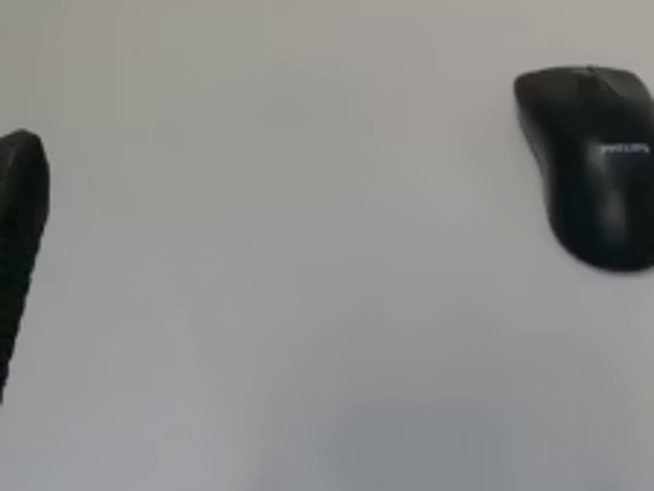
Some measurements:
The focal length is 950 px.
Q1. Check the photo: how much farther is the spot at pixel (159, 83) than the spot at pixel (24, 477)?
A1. 13.8 cm.

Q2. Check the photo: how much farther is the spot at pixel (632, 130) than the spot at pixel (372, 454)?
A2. 5.6 cm.

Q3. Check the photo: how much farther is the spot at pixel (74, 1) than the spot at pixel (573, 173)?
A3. 12.1 cm.

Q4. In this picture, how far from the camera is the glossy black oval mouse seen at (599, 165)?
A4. It's roughly 38.0 cm from the lens.

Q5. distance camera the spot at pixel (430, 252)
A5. It's about 39.0 cm away.

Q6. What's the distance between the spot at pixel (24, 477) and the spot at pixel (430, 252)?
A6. Around 17.7 cm.

